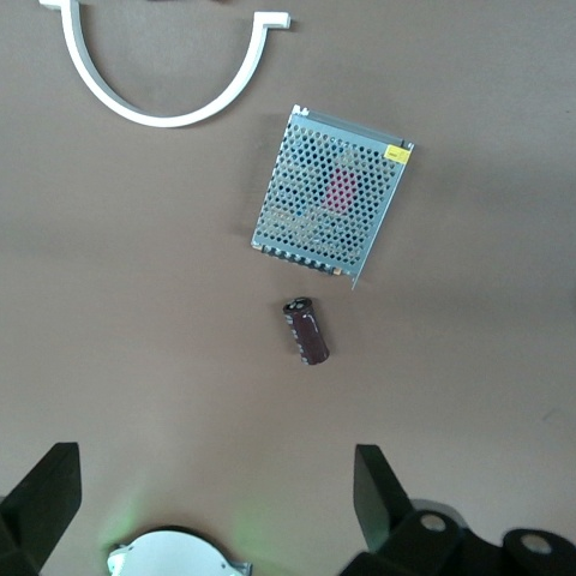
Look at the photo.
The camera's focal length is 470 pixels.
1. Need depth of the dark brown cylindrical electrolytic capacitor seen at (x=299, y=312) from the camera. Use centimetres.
Roughly 44.5 centimetres.
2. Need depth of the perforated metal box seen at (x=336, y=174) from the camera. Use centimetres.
Roughly 38.3 centimetres.
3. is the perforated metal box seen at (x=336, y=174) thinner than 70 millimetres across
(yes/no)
No.
